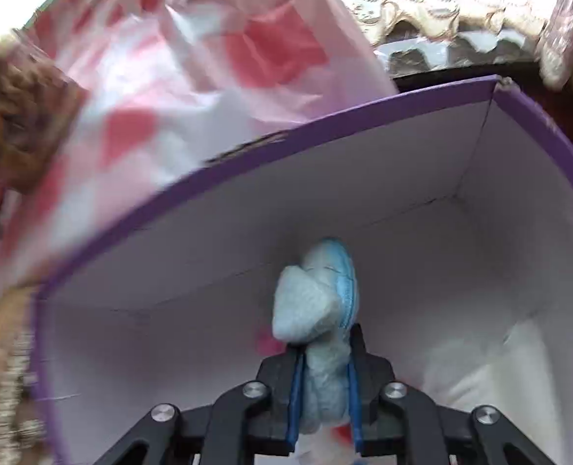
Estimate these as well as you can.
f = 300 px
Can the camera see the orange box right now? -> No
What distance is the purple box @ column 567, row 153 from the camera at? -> 7.3 cm
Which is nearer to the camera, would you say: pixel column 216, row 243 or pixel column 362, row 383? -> Pixel column 362, row 383
